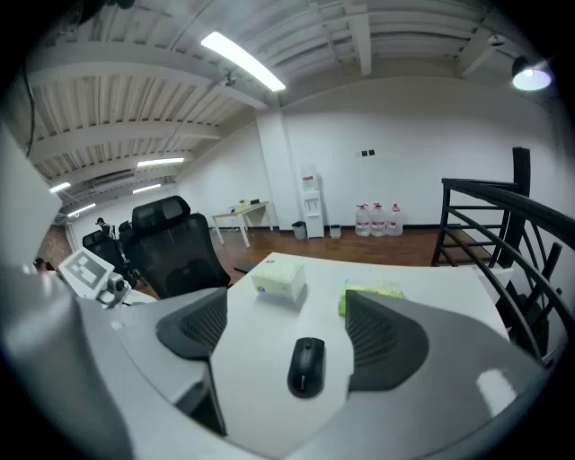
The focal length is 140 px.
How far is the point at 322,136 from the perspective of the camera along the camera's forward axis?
189.2 cm

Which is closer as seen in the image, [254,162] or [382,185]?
[382,185]

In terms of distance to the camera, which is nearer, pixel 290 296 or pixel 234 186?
pixel 290 296

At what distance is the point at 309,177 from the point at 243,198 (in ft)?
5.767

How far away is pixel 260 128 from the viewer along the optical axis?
213.4 centimetres

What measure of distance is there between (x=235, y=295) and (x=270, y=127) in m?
2.556

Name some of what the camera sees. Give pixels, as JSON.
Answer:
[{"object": "black computer mouse", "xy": [305, 367]}]

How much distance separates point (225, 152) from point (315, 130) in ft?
7.246

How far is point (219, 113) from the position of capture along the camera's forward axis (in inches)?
85.29

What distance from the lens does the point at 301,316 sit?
11.63 inches

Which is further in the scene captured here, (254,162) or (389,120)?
(254,162)

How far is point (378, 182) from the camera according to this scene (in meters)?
1.753

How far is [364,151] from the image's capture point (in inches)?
67.00

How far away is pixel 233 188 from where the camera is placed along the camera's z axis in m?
3.137

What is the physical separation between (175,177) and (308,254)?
580.4 centimetres

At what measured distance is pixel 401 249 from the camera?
1.413 m

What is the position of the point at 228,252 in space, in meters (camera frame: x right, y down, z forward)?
(-1.118, 0.509, 2.508)

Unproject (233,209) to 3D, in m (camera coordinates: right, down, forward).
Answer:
(-1.022, -0.314, 2.517)
